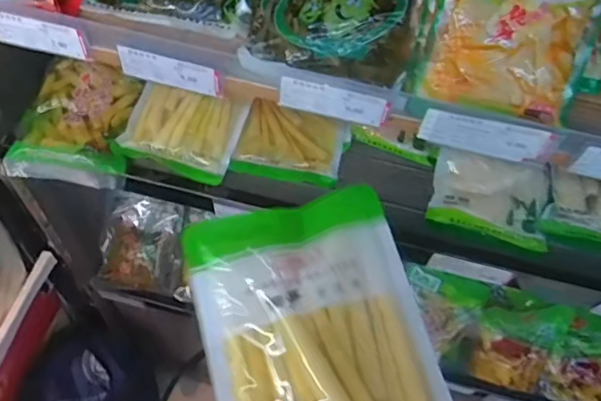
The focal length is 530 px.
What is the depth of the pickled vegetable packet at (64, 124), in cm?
68.7
